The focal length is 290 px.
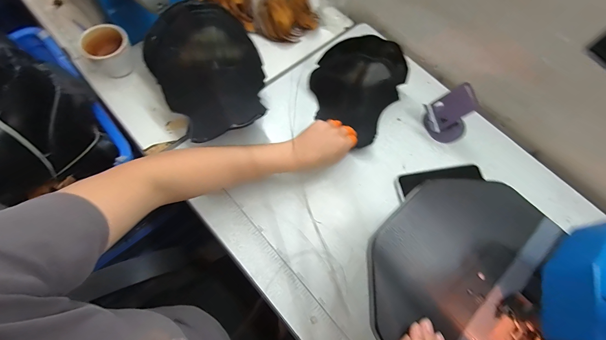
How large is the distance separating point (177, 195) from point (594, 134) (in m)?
0.657

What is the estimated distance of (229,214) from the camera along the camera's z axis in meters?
0.486

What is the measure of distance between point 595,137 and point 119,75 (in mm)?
863

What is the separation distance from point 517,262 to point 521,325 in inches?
2.35

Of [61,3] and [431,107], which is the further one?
[61,3]

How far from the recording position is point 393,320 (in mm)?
301

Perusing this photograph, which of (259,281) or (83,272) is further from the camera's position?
(259,281)

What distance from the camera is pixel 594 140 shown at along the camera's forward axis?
470mm

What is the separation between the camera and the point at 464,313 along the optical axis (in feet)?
0.940

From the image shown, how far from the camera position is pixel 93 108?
1.601 feet

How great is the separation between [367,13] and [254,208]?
49.3 centimetres

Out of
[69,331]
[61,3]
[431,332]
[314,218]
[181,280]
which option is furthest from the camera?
[61,3]

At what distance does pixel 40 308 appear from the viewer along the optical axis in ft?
0.658

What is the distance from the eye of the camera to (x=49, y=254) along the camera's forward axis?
0.218 m

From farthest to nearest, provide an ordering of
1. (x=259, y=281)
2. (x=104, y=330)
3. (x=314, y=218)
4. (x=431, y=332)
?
1. (x=314, y=218)
2. (x=259, y=281)
3. (x=431, y=332)
4. (x=104, y=330)

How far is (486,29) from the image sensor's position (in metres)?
0.509

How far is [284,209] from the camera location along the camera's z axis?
1.648ft

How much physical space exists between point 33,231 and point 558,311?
0.398m

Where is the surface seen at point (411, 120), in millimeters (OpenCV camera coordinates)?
(219, -99, 580)

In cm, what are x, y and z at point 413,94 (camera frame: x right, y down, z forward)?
(22.8, -15.6, 59.7)

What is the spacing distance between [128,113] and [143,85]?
0.212 ft

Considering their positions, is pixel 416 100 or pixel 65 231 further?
pixel 416 100

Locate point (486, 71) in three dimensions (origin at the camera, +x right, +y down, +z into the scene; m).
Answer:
(0.351, -0.189, 0.553)
